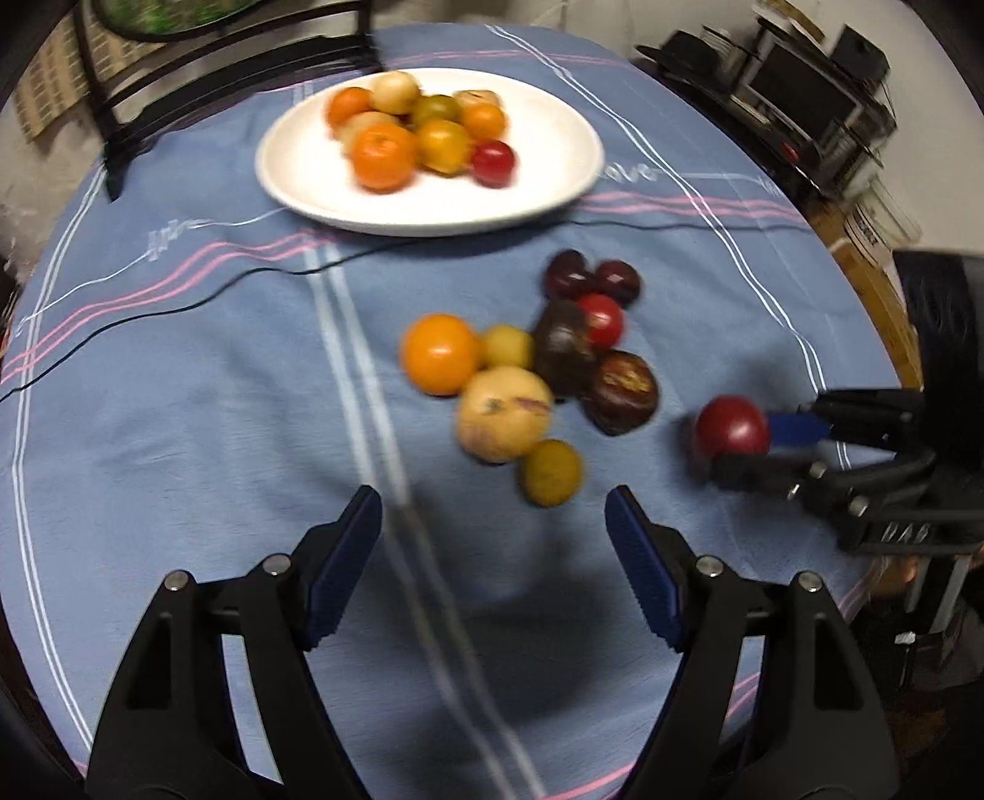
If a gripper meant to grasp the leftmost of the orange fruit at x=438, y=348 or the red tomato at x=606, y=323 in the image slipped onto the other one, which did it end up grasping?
the red tomato
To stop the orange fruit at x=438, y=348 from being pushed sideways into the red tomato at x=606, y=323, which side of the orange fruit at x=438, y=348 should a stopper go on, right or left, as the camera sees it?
right
